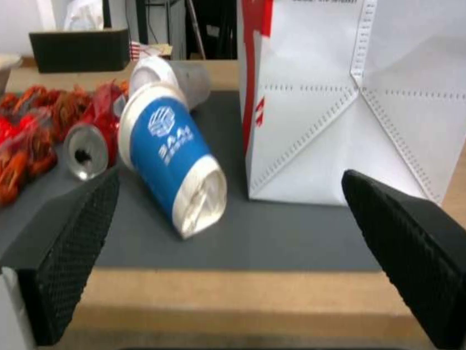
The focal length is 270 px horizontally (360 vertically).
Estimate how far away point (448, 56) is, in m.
0.222
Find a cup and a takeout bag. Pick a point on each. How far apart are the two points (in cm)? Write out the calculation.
Cup: at (162, 146), depth ≈ 25.9 cm
Takeout bag: at (355, 50), depth ≈ 23.1 cm
Gap across the image ≈ 18.1 cm
Depth gap = 25.9 − 23.1 = 2.8 cm
Straight-line distance = √(gap across the image² + depth gap²) = √(18.1² + 2.8²) = 18.3 cm
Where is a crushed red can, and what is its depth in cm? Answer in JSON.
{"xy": [90, 144], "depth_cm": 33.1}
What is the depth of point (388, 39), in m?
0.224
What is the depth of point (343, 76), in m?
0.239
